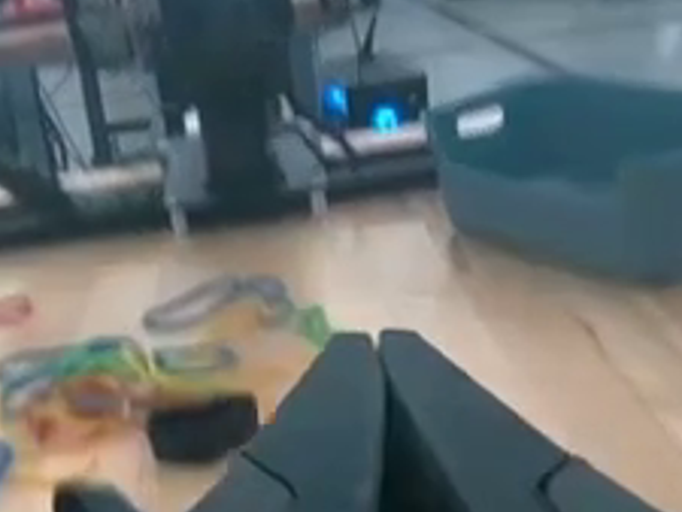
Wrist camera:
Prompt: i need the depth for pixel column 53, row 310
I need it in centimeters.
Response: 63.2

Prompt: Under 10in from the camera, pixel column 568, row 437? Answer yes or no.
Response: No.

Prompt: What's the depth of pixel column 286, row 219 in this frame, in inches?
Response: 29.4

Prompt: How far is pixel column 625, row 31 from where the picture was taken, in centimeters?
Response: 355.3

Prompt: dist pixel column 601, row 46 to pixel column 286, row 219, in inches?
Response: 113.8

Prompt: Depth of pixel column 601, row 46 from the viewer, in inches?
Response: 133.9

